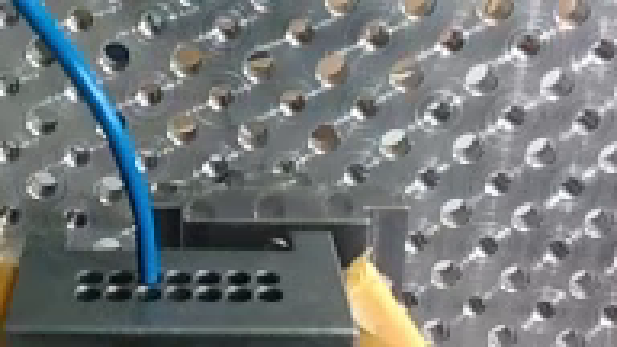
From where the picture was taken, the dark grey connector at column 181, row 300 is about 0.122 m away.
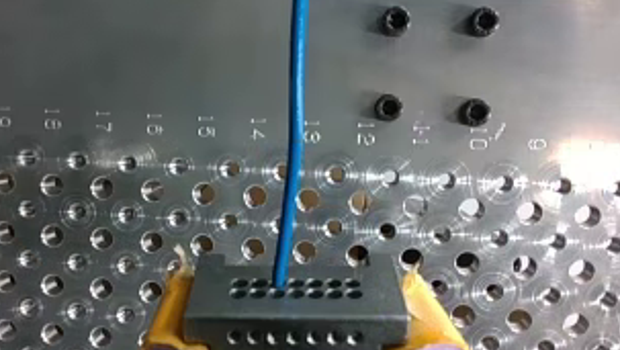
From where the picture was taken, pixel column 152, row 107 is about 0.232 m away.
